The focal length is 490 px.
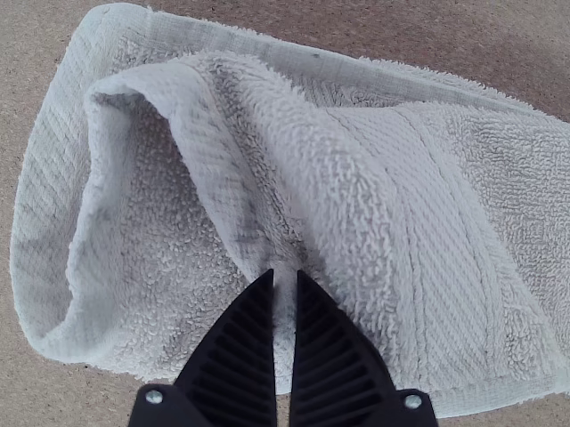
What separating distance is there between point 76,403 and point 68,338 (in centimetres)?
4.9

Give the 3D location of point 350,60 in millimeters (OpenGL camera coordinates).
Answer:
(20, 54, -155)

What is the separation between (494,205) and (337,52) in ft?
0.249

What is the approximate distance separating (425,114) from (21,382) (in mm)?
183

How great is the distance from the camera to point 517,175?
0.159m

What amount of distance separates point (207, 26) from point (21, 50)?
7.9 centimetres

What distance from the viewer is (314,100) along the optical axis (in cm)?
15.6

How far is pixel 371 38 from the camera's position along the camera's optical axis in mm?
161

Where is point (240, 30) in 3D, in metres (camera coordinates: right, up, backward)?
(-0.016, 0.063, -0.148)

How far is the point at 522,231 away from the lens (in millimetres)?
160

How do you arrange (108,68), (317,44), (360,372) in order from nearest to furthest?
(360,372) < (108,68) < (317,44)

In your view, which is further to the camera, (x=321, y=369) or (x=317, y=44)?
(x=317, y=44)

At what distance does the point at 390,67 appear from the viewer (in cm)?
15.9

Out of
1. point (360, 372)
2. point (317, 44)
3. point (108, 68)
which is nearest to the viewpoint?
point (360, 372)

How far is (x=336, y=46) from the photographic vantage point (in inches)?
6.31

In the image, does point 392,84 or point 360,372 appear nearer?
point 360,372

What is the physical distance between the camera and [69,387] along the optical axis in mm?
159

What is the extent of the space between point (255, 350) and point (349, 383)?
0.074 feet

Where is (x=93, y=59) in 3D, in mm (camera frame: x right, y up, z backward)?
(-63, 53, -137)

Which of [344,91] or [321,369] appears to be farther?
[344,91]

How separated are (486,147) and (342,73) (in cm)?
5.6

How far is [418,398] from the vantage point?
0.090 m

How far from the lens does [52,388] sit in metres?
0.159
